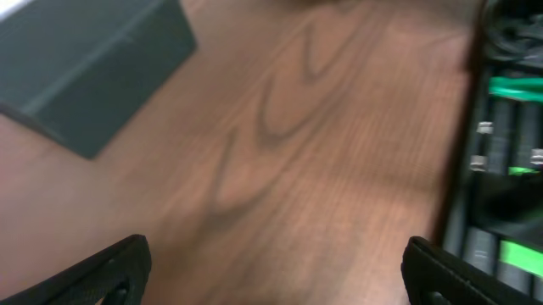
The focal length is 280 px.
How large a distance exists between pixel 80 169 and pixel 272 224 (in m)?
0.22

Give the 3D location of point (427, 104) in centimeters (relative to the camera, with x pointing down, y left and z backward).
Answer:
(-4.9, -15.5, -27.6)

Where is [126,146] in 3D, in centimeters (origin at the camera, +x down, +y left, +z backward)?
(-0.8, 16.0, -30.0)

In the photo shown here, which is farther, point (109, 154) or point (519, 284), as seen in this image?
point (109, 154)

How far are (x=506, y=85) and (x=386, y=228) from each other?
18.2 centimetres

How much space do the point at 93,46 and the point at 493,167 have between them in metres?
0.38

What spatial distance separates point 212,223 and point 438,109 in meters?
0.24

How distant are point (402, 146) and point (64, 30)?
0.37 metres

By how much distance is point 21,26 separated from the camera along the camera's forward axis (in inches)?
12.18

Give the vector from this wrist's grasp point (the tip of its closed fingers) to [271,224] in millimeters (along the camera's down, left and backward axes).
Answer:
(27, 1, -136)

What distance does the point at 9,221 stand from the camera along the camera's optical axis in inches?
10.55

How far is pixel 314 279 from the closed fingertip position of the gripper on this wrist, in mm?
129

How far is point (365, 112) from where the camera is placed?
0.28 metres

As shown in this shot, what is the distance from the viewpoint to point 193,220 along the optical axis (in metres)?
0.24

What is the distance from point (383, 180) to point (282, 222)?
0.315 ft

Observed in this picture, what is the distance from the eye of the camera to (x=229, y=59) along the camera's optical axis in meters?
0.36

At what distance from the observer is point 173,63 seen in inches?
13.84

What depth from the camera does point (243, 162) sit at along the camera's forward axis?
26.8cm

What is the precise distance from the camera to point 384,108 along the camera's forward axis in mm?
281

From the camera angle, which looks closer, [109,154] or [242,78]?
[109,154]

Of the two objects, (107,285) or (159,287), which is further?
(159,287)

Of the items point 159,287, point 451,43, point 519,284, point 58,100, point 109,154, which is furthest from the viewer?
point 451,43

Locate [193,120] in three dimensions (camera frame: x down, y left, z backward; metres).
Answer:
(-0.036, 0.089, -0.307)

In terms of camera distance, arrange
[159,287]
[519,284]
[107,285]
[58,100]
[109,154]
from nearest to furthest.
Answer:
1. [107,285]
2. [519,284]
3. [159,287]
4. [58,100]
5. [109,154]

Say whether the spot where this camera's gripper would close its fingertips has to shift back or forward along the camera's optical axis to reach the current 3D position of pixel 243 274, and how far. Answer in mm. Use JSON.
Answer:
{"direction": "forward", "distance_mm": 118}

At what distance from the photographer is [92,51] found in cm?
26.5

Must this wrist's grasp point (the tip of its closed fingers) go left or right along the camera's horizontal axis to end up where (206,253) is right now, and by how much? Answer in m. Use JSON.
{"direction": "left", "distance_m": 0.054}
